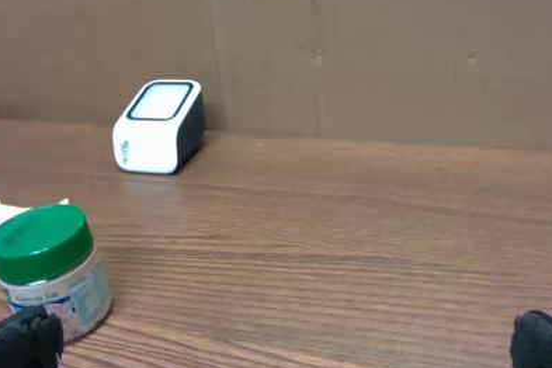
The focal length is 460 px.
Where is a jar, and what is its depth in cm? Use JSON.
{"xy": [44, 257], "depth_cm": 29.9}
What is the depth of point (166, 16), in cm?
65.1
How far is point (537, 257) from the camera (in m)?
0.388
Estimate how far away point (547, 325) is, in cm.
8.5
